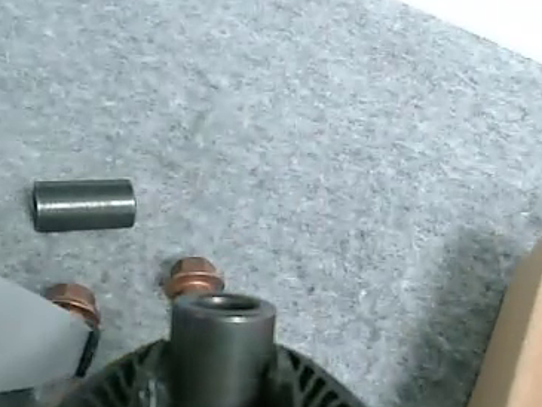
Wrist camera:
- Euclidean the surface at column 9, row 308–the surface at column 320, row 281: 142 mm
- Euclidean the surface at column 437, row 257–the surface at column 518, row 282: 35 mm
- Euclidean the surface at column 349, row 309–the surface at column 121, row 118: 126 mm
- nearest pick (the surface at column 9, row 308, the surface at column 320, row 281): The surface at column 9, row 308
